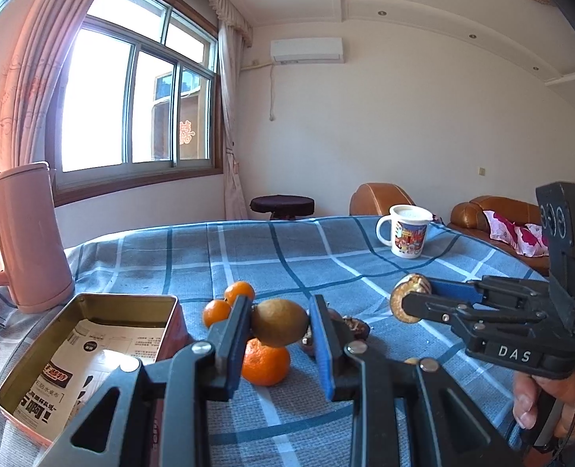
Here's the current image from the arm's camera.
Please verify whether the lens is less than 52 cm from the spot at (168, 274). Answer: Yep.
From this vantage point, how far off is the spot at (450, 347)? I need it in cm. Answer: 20.9 cm.
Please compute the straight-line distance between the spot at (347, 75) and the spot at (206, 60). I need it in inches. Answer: 59.7 in.
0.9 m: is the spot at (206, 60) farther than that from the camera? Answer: Yep.
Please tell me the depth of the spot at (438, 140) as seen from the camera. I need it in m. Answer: 2.144 m.
